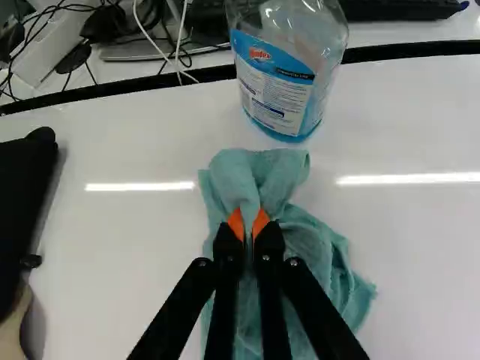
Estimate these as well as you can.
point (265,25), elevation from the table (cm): 12.8
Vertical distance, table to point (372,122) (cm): 0.0
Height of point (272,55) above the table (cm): 11.2
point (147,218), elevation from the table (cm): 0.0
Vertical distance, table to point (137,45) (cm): 1.6
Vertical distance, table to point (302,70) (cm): 10.5
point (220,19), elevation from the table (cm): 3.7
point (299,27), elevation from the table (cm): 12.7
